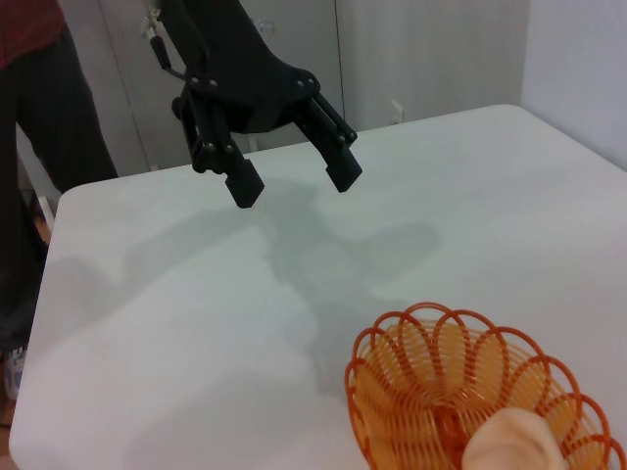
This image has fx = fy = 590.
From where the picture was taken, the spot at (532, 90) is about 0.82 m away.
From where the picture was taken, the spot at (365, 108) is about 1.88 m away.
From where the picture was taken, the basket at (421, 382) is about 0.39 m away.
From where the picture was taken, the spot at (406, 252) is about 0.57 m away.
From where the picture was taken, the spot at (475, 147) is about 0.76 m away.
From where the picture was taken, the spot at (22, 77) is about 1.16 m away.
